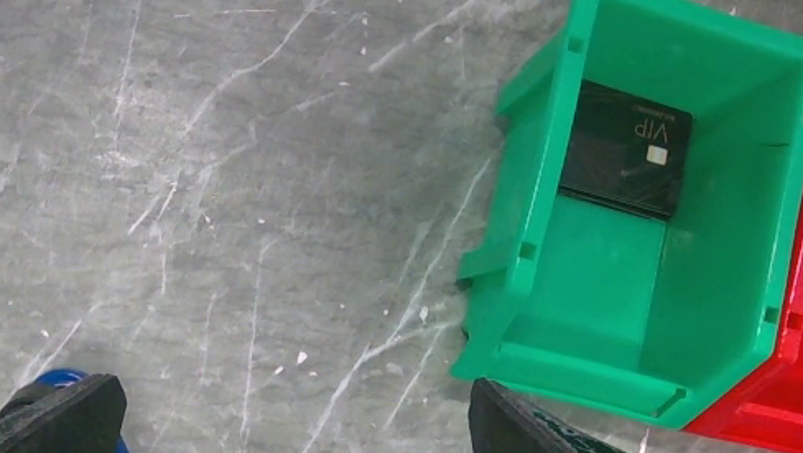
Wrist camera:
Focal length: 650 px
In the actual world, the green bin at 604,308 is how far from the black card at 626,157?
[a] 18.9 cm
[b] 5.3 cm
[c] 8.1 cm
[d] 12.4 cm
[c] 8.1 cm
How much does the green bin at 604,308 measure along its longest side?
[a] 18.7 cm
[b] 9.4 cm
[a] 18.7 cm
